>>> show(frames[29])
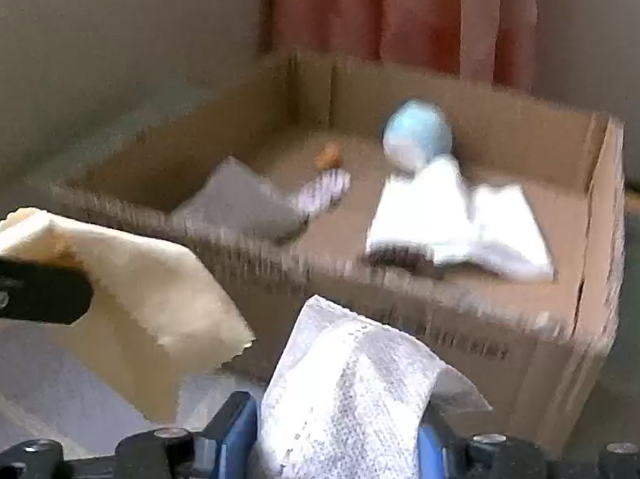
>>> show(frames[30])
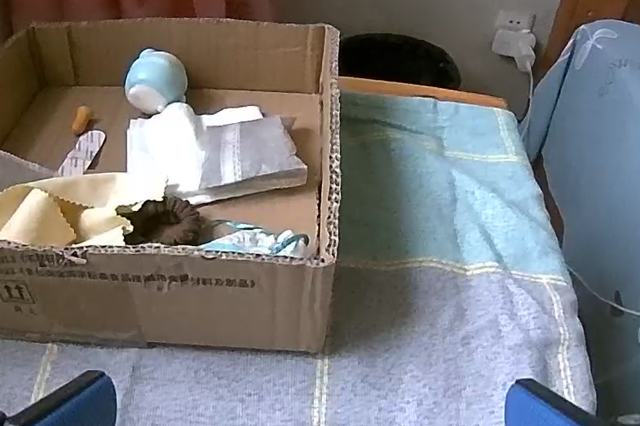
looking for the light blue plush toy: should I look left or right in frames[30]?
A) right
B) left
B
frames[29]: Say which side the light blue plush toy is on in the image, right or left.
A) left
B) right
B
